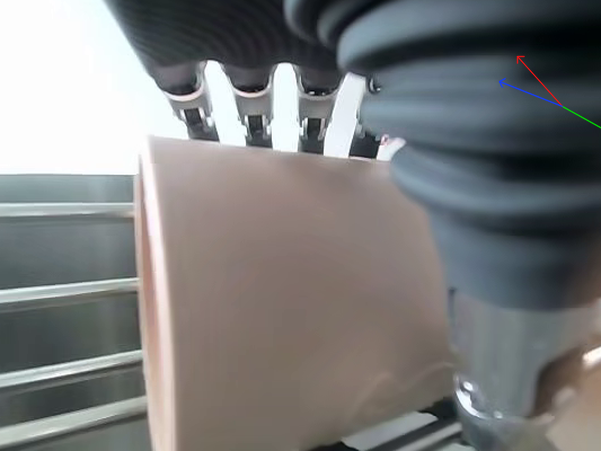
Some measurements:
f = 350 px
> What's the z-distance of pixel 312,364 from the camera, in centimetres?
9.2
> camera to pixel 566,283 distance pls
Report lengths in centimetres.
6.2
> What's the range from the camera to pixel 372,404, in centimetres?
9.9
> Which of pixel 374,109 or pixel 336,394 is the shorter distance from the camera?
pixel 374,109
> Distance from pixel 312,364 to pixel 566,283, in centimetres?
5.9
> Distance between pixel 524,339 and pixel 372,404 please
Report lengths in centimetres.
4.8
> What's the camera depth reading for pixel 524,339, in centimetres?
6.9
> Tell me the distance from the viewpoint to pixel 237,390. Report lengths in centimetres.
8.3
